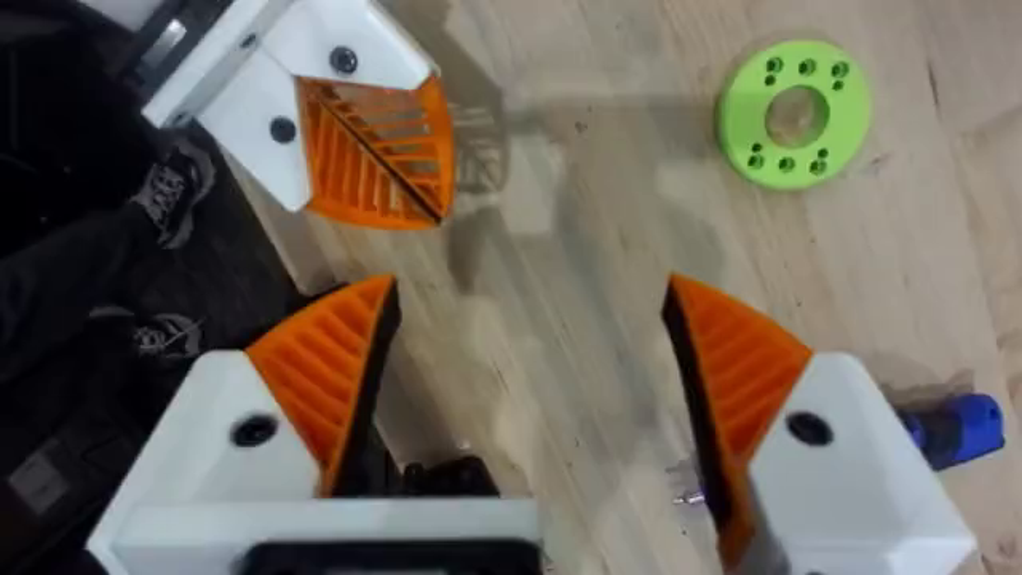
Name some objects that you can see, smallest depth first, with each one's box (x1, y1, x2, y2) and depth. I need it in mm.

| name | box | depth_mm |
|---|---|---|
| green plastic ring | [717, 40, 870, 190] | 347 |
| blue screwdriver | [674, 393, 1004, 505] | 379 |

